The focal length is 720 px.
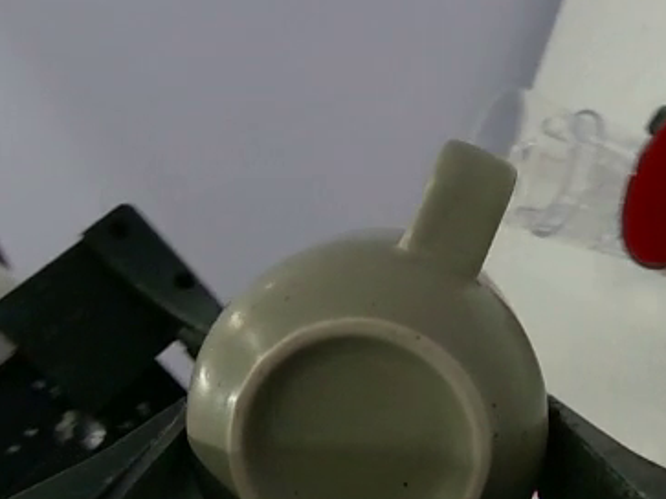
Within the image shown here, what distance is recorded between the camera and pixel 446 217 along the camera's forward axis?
112 millimetres

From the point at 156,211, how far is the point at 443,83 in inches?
13.59

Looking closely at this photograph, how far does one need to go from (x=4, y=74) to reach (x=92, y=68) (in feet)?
0.279

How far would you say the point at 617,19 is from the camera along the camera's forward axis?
2.122 feet

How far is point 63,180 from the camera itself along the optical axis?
77.5cm

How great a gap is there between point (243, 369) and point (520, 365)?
1.70 inches

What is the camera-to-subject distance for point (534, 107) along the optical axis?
0.419m

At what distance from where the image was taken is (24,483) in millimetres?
229

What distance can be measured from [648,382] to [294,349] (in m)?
0.393

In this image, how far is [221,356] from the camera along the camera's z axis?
111mm

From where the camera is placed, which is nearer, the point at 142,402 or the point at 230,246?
the point at 142,402

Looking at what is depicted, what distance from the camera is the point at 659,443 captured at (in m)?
0.402

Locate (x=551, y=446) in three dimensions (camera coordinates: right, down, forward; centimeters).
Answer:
(3.9, 3.5, 12.5)

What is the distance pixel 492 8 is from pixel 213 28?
307 millimetres

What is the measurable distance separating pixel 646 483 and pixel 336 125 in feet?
2.413

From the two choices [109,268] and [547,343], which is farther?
[547,343]

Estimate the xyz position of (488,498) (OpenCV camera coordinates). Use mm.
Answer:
(24, 38, 107)

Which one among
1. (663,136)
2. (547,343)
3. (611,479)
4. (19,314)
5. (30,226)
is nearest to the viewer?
(611,479)

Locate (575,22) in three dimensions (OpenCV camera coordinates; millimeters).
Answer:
(247, -230, 735)

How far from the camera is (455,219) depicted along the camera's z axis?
0.112 m

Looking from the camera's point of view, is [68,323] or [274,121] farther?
[274,121]

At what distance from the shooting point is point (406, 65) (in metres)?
0.810

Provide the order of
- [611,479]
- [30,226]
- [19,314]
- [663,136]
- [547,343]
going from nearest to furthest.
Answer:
[611,479] < [19,314] < [663,136] < [547,343] < [30,226]
